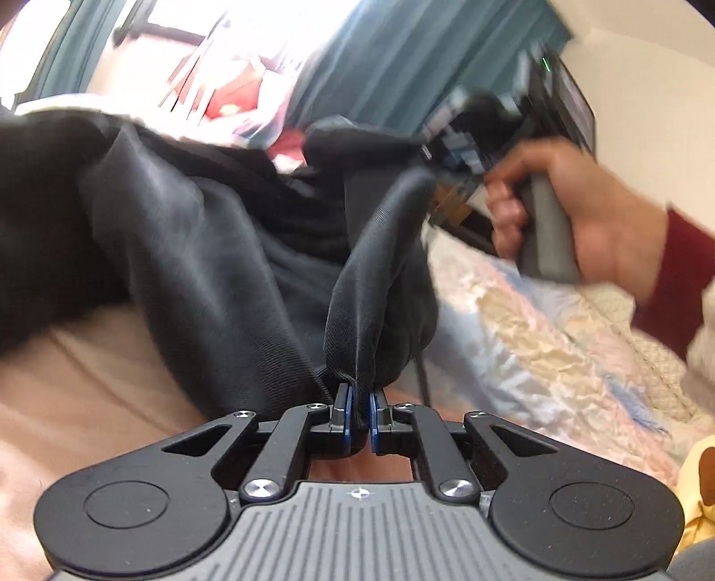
Estimate the depth separation of the spot at (591, 394) relative to the spot at (184, 562).
about 0.535m

Can you tell me which is farther away, the spot at (503, 221) or the spot at (498, 292)?
the spot at (498, 292)

Distance, the spot at (95, 380) to the spot at (442, 460)?
about 0.151m

I'd like the distance from the camera to the spot at (442, 460).
about 0.070m

Which one's nearer, the spot at (95, 380) or the spot at (592, 191)?
the spot at (95, 380)

